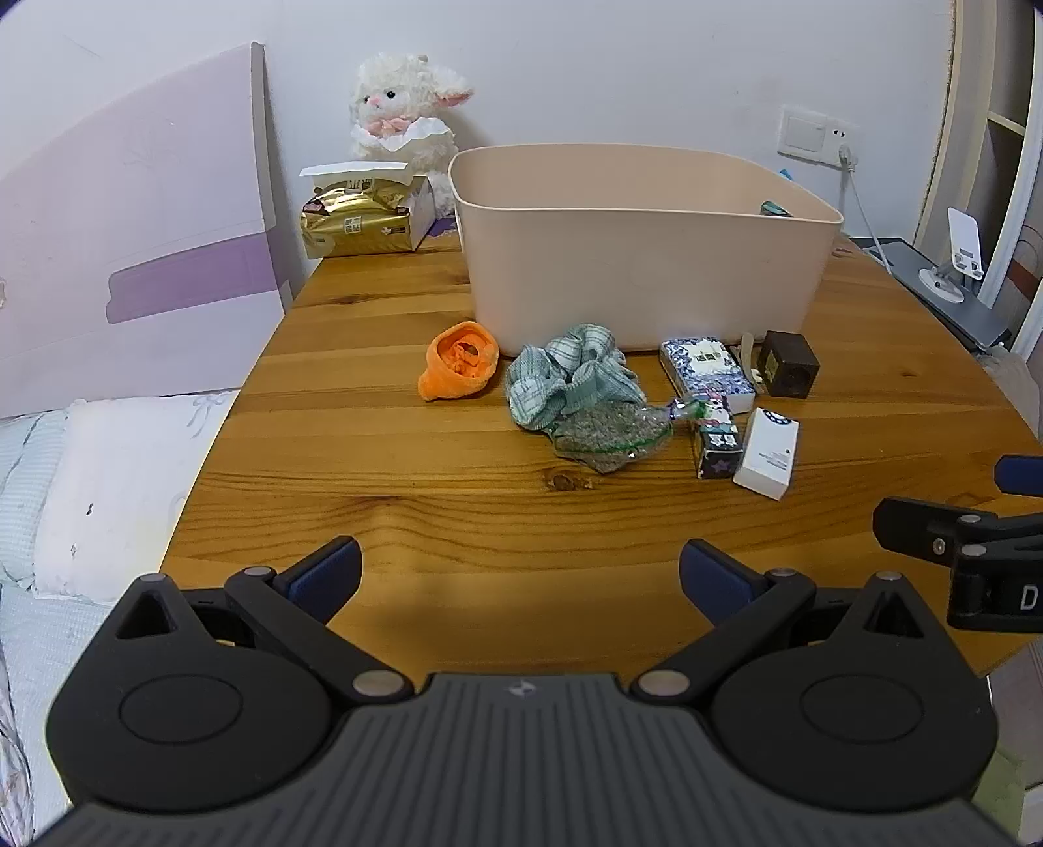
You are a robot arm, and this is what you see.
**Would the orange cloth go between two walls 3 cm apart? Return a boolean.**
False

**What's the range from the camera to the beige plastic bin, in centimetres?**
27.8 cm.

